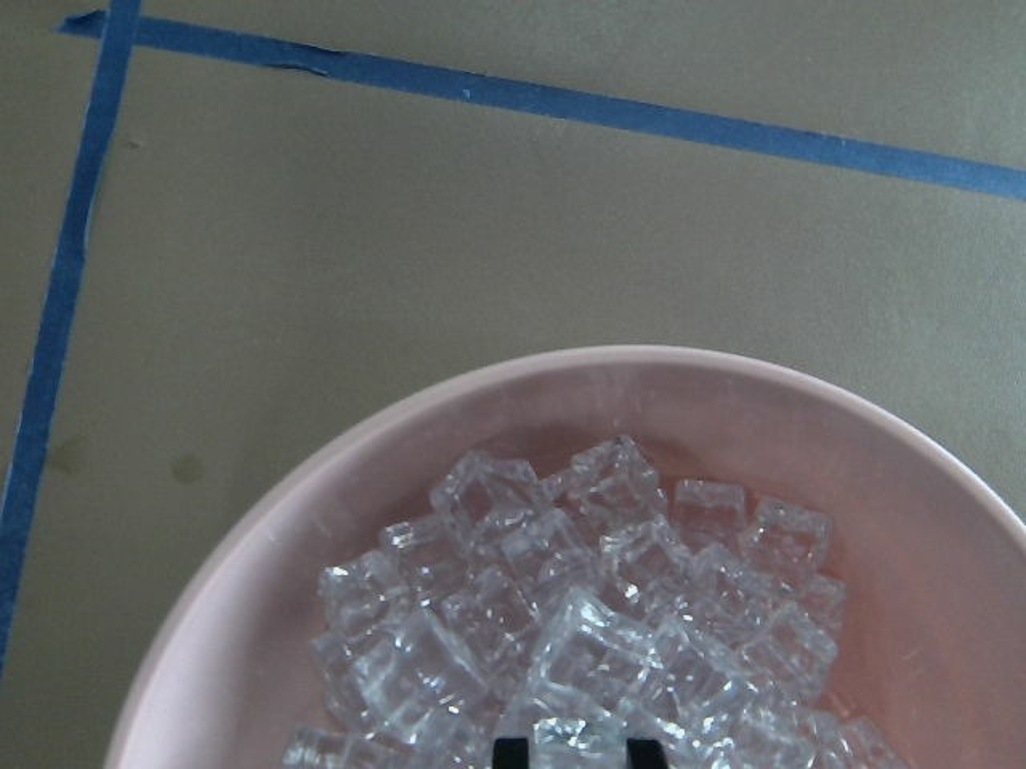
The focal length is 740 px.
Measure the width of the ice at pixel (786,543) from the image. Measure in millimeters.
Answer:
22 mm.
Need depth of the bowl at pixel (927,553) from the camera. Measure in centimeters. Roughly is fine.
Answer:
17 cm.
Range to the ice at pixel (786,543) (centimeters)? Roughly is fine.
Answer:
20 cm.
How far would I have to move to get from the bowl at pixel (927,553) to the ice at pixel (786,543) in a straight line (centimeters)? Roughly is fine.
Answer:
4 cm.
